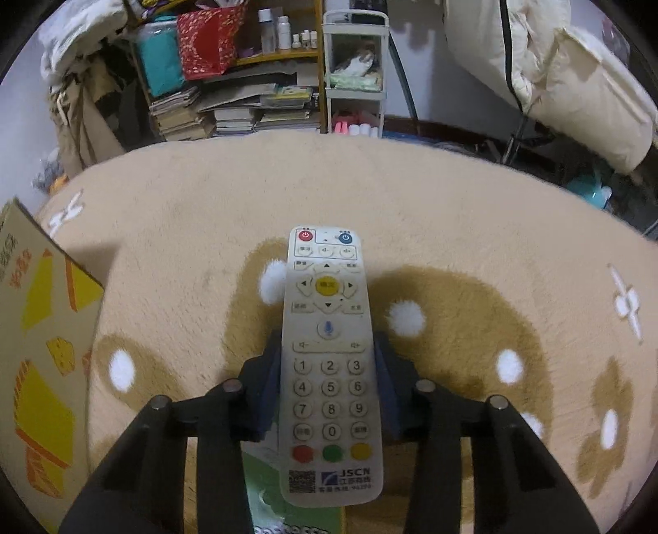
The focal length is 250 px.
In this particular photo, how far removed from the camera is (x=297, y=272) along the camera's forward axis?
0.127 meters

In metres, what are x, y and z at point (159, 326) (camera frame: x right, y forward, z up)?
(-0.102, 0.127, -0.032)

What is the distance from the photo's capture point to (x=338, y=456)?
0.257 feet

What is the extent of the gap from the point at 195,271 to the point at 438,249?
0.513 ft

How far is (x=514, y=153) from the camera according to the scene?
620 mm

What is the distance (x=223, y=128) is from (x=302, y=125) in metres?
0.296

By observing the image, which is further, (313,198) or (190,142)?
(190,142)

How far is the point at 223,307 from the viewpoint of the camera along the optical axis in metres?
0.135

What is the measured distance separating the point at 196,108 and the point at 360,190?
88.6 cm

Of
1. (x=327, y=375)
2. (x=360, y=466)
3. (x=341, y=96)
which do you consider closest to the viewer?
(x=360, y=466)

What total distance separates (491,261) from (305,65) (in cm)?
84.4

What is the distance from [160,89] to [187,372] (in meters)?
0.956

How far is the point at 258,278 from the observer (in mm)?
144

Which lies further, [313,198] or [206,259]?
[313,198]

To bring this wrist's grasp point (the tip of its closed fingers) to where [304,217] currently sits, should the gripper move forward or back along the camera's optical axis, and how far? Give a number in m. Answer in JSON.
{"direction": "forward", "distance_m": 0.039}

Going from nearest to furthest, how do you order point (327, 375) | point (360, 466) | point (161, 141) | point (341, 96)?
1. point (360, 466)
2. point (327, 375)
3. point (341, 96)
4. point (161, 141)

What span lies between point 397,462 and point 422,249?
12.4 cm

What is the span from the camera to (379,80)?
614mm

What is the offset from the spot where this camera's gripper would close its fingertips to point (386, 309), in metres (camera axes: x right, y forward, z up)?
(0.031, 0.004, 0.017)

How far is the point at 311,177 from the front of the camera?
0.193 m

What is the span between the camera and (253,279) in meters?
0.144

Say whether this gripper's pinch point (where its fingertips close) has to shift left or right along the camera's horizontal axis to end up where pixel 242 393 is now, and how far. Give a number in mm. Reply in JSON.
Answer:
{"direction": "left", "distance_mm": 28}

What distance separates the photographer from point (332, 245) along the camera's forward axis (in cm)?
13.9

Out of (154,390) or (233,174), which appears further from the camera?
(233,174)

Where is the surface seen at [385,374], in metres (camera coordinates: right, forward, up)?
(0.021, 0.086, -0.037)

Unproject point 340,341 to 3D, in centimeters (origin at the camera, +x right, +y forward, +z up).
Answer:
(0.5, 10.7, -3.0)

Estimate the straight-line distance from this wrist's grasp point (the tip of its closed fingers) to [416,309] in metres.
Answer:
0.050
